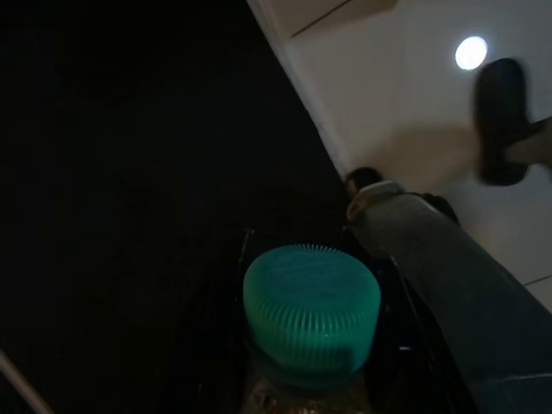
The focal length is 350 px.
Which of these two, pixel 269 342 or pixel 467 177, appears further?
pixel 467 177

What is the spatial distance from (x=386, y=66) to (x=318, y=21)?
13.5 cm

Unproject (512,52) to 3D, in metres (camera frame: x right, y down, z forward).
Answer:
(0.376, -0.247, 0.565)

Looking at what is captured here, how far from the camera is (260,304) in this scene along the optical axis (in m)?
0.071

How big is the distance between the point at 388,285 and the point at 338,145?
0.563m

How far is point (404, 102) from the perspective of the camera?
59.3 cm

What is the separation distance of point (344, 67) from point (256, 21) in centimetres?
16.3

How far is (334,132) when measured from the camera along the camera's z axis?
2.014ft

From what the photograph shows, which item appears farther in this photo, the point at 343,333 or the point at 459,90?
the point at 459,90

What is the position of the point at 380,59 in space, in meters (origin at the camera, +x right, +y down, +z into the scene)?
(0.169, -0.245, 0.585)

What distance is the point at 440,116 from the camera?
59.1 cm

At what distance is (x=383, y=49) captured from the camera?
58.2cm

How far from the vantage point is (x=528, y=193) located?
60.9 cm

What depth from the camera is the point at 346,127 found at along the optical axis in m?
0.611

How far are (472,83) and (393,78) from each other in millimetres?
127

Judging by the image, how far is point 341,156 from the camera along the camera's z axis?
2.034 feet

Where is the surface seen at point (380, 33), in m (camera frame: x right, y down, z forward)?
(0.167, -0.283, 0.576)

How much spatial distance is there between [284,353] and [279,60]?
59.4 cm

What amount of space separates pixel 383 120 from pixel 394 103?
0.032 m

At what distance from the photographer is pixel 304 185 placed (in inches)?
24.52

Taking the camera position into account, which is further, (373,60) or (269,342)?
(373,60)
